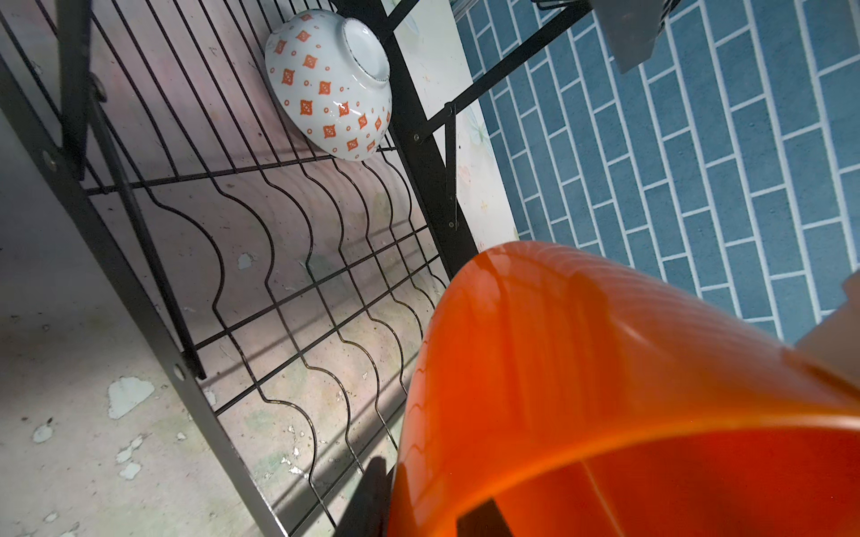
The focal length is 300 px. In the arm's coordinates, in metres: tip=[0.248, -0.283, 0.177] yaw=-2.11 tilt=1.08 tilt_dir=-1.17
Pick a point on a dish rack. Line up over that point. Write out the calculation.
Dish rack: at (279, 260)
Going straight down, the gripper lands at: (229, 435)
Gap right in the picture: about 0.012 m
Gap up in the picture: about 0.119 m
Picture right, in the arm's axes = (cos(yaw), sin(yaw)) = (cos(-2.11), sin(-2.11)) = (-0.513, -0.858)
Picture up, in the arm's axes = (-sin(yaw), cos(yaw)) = (0.858, -0.513)
Move = gap right * picture right + gap up * picture up = 0.012 * (-0.513, -0.858) + 0.119 * (0.858, -0.513) = (0.096, -0.071) m
New position = tip + move = (0.248, -0.283) + (0.096, -0.071) = (0.344, -0.354) m
Distance to move = sqrt(0.096^2 + (-0.071)^2) = 0.119 m
Lined up before the move (within 0.02 m)? 0.119 >= 0.02, so no
